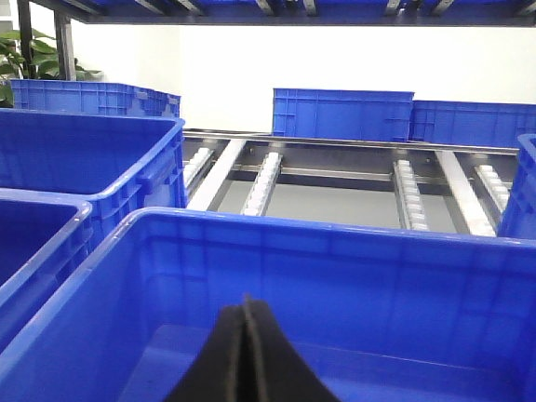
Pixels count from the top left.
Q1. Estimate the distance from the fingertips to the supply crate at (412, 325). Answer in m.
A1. ~0.425 metres

